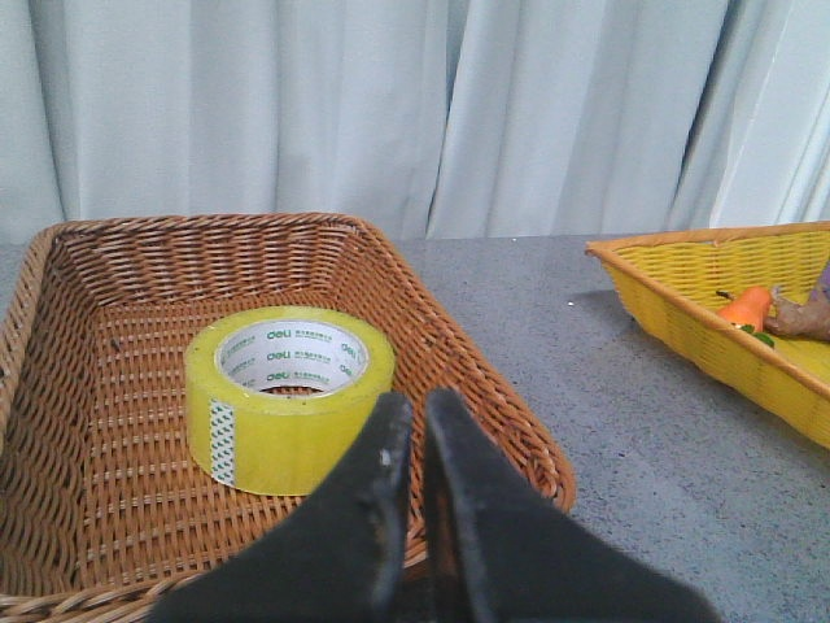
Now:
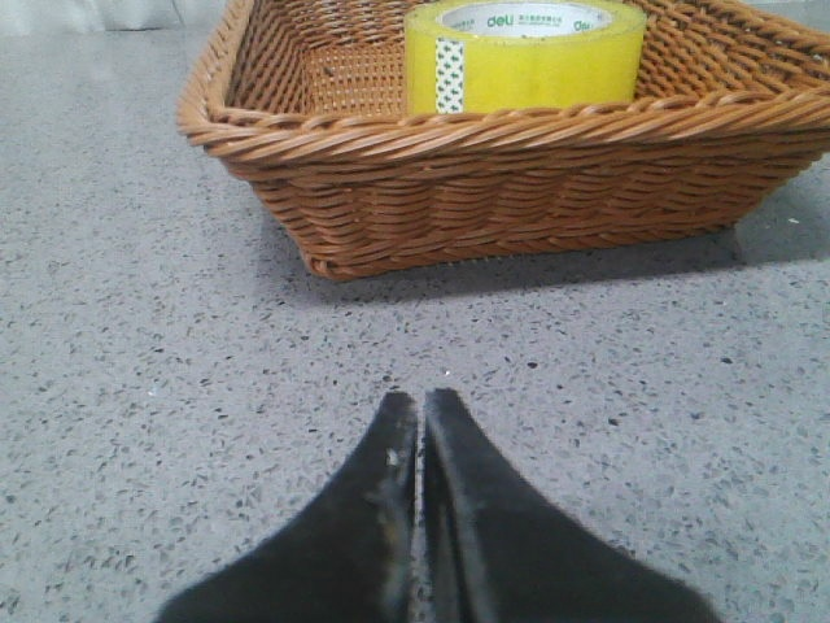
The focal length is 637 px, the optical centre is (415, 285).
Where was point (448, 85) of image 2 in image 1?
[220, 436]
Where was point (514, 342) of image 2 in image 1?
out of view
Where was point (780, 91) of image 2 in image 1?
hidden
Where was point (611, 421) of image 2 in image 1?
out of view
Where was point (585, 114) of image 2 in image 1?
hidden
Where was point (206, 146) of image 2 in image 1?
out of view
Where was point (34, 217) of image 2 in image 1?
out of view
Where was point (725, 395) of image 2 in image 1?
out of view
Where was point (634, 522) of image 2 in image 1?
out of view
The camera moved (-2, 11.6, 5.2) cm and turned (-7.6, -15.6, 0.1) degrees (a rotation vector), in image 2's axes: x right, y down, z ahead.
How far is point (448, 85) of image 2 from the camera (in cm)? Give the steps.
Same point in image 1: (220, 436)
Lens distortion: small
Corrected for the turn = (220, 436) rotated by (7.6, 15.6, -0.1) degrees = (402, 344)
Parallax in y = 344 - 85 = 259 px
Pixels from centre = 344 - 285 = 59 px
Depth = (focal length · move down - pixels from centre · move ahead) / parallax = (637 · 11.6 - 59 · 5.2) / 259 = (7389.2 - 306.8) / 259 = 7082.4 / 259 = 27.3 cm
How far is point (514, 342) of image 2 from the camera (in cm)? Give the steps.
Same point in image 1: out of view, so can't triangulate
Depth by eye ≈ 20.8 cm
